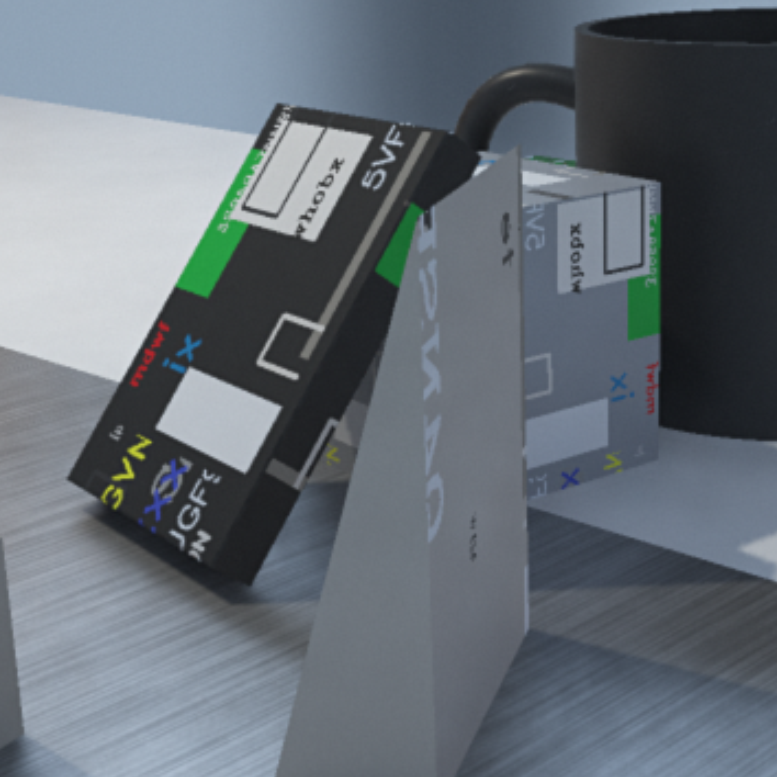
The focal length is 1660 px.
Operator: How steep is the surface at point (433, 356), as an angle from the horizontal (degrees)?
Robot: 90
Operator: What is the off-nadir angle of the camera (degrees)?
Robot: 73
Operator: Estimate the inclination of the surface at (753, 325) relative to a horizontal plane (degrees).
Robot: 88
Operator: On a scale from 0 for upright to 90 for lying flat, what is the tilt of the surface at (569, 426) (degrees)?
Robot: 0
